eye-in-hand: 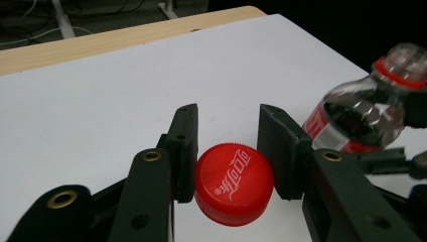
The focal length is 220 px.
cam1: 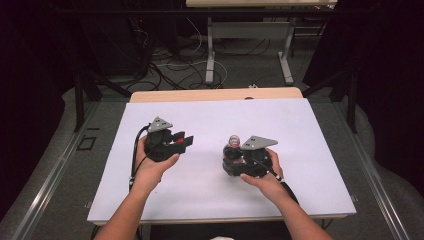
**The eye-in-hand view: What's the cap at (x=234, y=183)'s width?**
~3.1 centimeters.

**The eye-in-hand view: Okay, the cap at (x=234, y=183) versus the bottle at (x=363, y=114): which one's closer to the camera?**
The cap.

